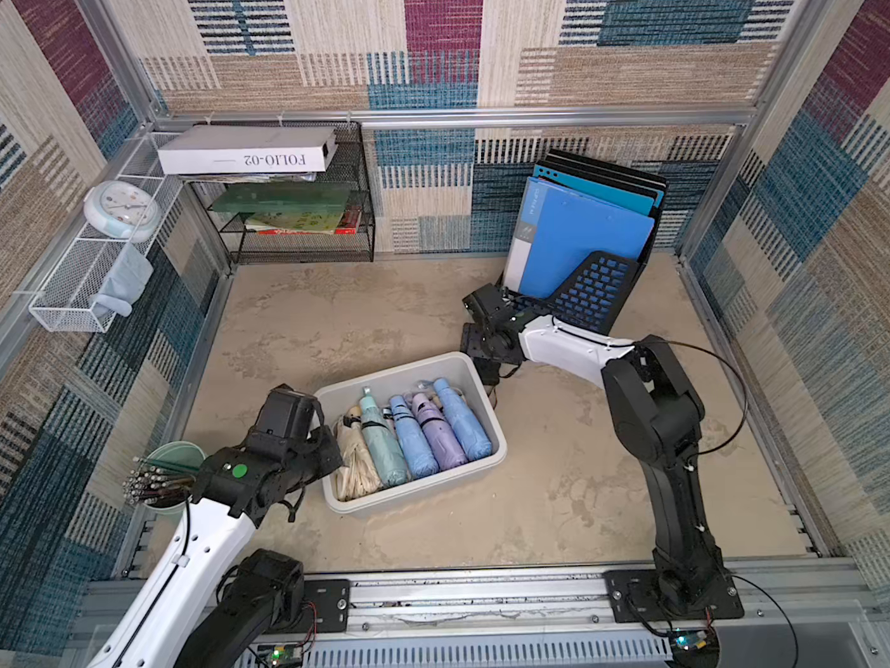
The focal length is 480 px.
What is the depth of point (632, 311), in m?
1.115
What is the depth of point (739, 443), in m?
0.914
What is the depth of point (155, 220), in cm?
78.7
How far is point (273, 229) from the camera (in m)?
0.990
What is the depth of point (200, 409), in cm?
97.1
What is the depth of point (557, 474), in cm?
88.2
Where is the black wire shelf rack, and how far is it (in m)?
(326, 215), 1.043 m
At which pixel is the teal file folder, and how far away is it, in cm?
(539, 170), 96.0 cm
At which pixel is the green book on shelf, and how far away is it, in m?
(261, 204), 0.950 m
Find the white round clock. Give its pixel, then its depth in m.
(128, 210), 0.769 m
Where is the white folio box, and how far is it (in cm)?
(242, 156), 80.1 cm
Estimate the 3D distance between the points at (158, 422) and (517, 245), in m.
0.815
